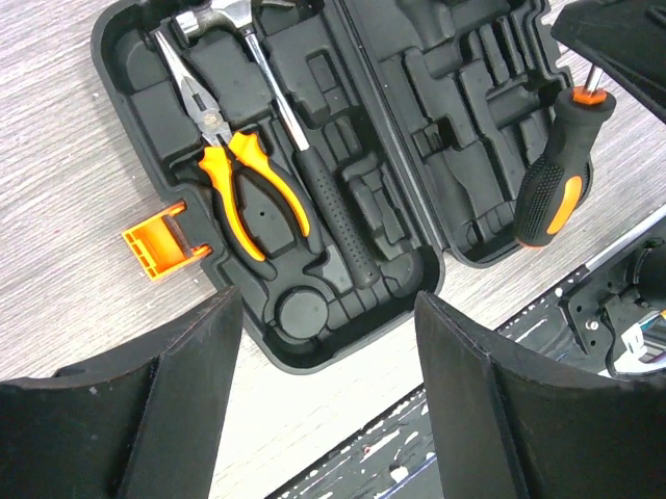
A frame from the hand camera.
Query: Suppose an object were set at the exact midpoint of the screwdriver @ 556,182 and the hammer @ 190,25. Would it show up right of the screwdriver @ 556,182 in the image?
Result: no
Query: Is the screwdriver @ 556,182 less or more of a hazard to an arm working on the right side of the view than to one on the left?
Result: more
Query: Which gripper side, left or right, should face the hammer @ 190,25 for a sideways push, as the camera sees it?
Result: left
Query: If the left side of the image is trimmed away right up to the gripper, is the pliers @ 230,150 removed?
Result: yes
